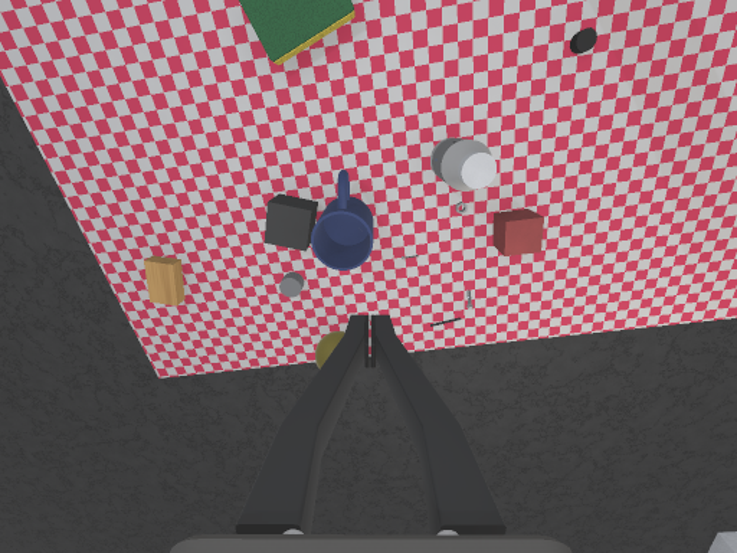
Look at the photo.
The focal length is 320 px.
Tell me the distance from the viewpoint to the bottle seen at (458, 164). Answer in a sentence. -> As far as I can tell, the bottle seen at (458, 164) is 293 mm from the camera.
Depth to the cap seen at (291, 284), please. Answer in a sentence. -> The z-distance from the camera to the cap seen at (291, 284) is 438 mm.
What's the z-distance of the point at (396, 271) from the camera? Answer in a sentence. -> The camera is separated from the point at (396, 271) by 449 mm.
For this image, determine the depth of the block seen at (290, 222). Answer in a sentence. -> Seen from the camera, the block seen at (290, 222) lies at a depth of 372 mm.
What distance separates the cap seen at (291, 284) from the block seen at (290, 222)? Answer in a sentence. -> As the crow flies, the cap seen at (291, 284) to the block seen at (290, 222) is 99 mm.
Between the cube seen at (517, 232) and the point at (163, 330), what's the distance? Answer in a sentence. -> A string stretched from the cube seen at (517, 232) to the point at (163, 330) would measure 519 mm.
